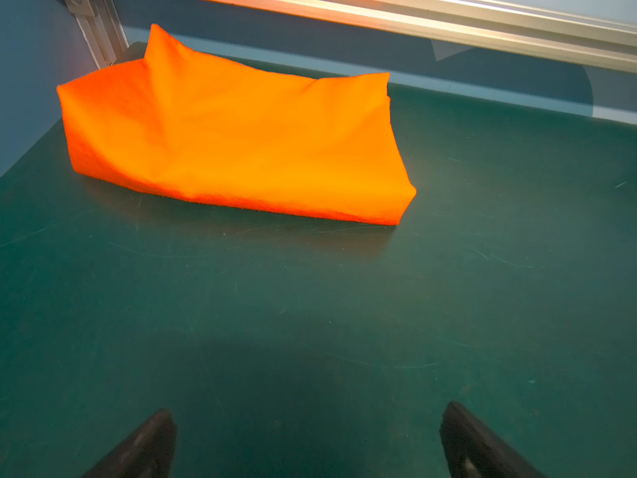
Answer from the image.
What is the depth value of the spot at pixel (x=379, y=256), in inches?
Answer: The camera is 8.0 in from the spot at pixel (x=379, y=256).
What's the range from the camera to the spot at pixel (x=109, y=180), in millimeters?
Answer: Around 197 mm.
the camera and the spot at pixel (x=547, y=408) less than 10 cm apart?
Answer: No.
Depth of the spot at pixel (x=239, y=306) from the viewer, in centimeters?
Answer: Maybe 16.5 cm.
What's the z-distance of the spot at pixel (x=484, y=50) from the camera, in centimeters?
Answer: About 34.0 cm.
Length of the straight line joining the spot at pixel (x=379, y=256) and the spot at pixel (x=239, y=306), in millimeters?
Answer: They're about 107 mm apart.
